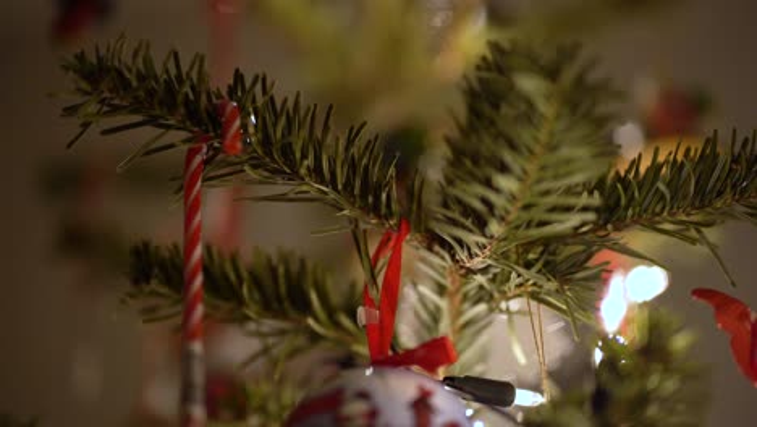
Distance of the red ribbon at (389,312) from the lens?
52.0 cm
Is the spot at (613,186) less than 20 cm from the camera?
no
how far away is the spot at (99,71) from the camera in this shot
52.2 cm
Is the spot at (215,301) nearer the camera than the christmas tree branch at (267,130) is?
no
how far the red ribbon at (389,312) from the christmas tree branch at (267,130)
9.4 cm
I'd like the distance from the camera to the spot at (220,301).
59.7 cm
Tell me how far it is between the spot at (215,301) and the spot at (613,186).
20.3 cm
